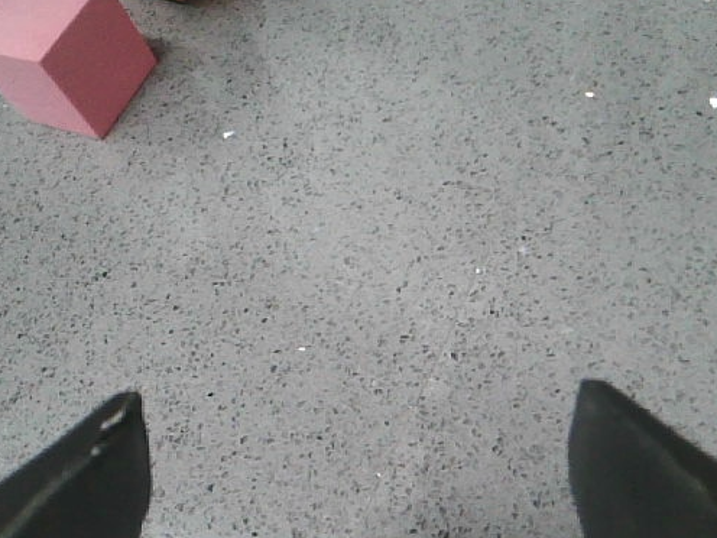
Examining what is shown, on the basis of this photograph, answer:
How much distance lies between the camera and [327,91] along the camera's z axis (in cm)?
37.0

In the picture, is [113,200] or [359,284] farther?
[113,200]

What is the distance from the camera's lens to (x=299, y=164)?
1.152ft

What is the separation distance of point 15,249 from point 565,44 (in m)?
0.295

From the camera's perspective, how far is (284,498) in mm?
274

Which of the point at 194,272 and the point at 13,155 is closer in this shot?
the point at 194,272

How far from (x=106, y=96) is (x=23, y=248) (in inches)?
3.56

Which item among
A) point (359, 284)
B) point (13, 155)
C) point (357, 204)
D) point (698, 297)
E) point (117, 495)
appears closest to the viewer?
point (117, 495)

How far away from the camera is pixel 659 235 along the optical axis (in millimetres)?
294

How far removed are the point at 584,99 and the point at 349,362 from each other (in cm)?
16.7

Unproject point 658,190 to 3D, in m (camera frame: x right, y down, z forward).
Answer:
(0.127, -0.034, 0.304)

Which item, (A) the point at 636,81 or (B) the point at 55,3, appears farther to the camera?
(B) the point at 55,3

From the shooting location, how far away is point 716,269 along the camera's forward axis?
282 millimetres

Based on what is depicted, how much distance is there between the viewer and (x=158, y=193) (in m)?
0.361

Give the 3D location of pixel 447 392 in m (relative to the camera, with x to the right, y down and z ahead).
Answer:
(0.035, 0.048, 0.280)

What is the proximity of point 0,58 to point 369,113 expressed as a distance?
183 millimetres

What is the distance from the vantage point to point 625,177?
1.015ft

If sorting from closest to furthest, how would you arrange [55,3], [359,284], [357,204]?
[359,284] → [357,204] → [55,3]

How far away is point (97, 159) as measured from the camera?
38.1 cm

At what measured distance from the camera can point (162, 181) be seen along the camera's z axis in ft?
1.194

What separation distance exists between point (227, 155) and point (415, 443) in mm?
177

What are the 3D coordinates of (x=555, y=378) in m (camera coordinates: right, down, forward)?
(0.075, 0.042, 0.274)

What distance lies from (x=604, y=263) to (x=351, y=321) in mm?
107
